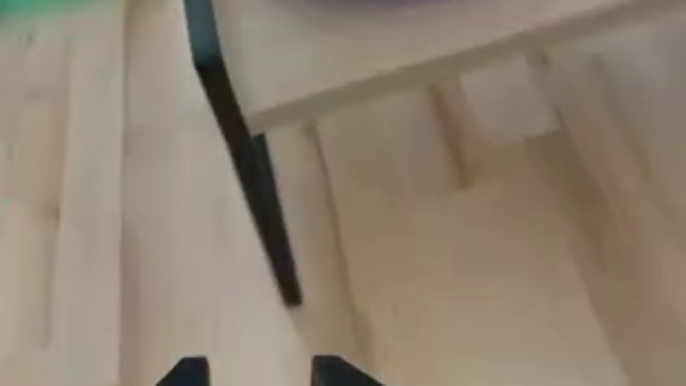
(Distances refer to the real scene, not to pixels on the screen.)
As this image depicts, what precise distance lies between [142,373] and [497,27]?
251 millimetres

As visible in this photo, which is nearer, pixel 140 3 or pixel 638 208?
pixel 638 208

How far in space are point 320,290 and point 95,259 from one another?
0.15 m

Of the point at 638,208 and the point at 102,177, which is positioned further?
the point at 102,177

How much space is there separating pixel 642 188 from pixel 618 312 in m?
0.08

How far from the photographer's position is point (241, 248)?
16.89 inches

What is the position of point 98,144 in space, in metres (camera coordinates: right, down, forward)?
(-0.179, -0.036, 0.508)

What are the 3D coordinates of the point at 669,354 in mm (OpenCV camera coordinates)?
(146, 74, 355)

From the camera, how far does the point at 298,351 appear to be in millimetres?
381

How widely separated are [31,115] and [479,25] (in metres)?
0.38

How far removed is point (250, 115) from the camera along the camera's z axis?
0.948ft

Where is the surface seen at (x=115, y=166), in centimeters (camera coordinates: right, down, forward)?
(-16.0, -1.9, 49.0)

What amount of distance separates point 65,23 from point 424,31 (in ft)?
1.38

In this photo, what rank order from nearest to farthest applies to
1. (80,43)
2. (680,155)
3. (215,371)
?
(215,371), (680,155), (80,43)

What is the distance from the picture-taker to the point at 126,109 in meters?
0.53

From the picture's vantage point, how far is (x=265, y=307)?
1.316 ft

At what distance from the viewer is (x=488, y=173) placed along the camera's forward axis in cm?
43.5

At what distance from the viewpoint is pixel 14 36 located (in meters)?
0.61

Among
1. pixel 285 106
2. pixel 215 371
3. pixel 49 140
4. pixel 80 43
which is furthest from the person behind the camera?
pixel 80 43

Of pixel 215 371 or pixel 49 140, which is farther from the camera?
pixel 49 140

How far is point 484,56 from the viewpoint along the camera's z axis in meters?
0.30

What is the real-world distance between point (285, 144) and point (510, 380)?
206 millimetres

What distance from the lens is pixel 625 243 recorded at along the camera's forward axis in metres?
0.39
